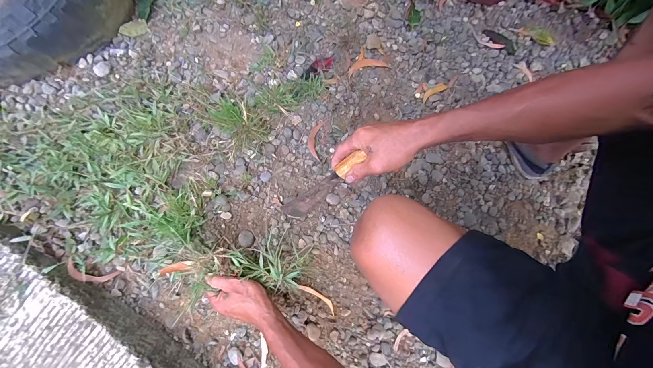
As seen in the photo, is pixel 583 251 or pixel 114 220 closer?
pixel 583 251

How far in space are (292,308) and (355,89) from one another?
1.791ft

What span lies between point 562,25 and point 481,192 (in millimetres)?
725

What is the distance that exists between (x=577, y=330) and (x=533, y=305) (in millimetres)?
41

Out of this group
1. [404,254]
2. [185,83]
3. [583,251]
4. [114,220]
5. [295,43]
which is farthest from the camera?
[295,43]

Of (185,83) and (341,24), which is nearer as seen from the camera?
(185,83)

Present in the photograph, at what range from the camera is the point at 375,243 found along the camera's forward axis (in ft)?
1.14

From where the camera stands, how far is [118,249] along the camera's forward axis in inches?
21.17

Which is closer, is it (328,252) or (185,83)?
(328,252)

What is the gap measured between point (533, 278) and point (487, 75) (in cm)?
71.2

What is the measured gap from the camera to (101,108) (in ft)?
2.02

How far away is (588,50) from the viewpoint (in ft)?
3.01

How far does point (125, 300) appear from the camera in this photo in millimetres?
544

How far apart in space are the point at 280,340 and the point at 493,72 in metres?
0.92

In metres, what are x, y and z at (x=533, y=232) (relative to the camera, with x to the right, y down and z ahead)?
(0.512, 0.120, 0.693)

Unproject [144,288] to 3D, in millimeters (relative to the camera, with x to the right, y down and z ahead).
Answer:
(-358, 206, 551)

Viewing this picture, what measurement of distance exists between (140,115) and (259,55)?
0.32 meters

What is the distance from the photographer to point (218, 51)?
28.85 inches

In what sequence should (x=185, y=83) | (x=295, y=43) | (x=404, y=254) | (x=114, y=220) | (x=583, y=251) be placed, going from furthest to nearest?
(x=295, y=43), (x=185, y=83), (x=114, y=220), (x=583, y=251), (x=404, y=254)

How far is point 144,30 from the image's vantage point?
72.8 cm

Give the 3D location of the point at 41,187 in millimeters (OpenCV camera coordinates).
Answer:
(-559, 6, 549)

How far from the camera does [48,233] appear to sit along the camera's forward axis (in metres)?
0.53

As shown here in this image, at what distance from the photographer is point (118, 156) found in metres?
0.57
